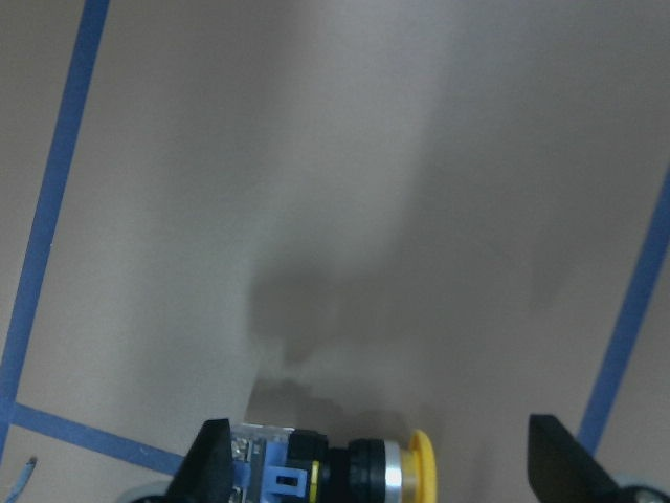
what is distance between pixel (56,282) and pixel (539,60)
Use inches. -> Approx. 8.6 inches.
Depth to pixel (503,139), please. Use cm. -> Approx. 19.2 centimeters.
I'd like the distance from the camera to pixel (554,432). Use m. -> Approx. 0.130 meters.
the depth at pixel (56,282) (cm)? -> Approx. 20.6 centimeters.
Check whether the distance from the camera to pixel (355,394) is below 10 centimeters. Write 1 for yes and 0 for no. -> 0
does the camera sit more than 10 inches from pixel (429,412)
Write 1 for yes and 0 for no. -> 0
